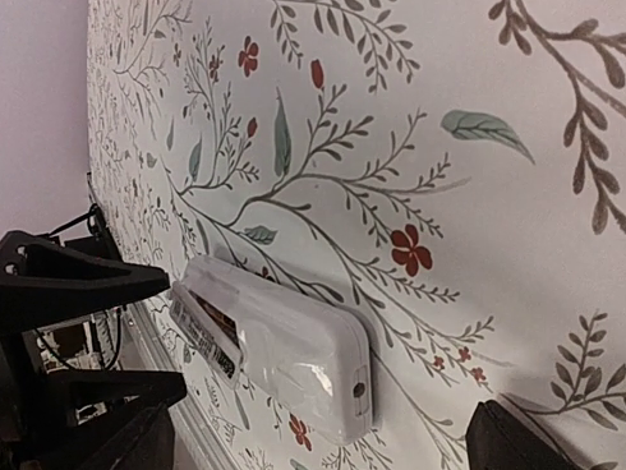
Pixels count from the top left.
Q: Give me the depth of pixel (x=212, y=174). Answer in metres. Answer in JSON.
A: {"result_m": 0.215}
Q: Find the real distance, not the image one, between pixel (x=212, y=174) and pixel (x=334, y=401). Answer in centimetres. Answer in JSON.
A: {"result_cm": 13.3}
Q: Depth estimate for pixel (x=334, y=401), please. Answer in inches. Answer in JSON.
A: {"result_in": 5.0}
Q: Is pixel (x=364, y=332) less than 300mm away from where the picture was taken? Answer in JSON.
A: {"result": true}
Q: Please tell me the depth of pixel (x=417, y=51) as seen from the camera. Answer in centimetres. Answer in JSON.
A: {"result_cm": 9.8}
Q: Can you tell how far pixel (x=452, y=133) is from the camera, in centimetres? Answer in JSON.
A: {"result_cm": 9.5}
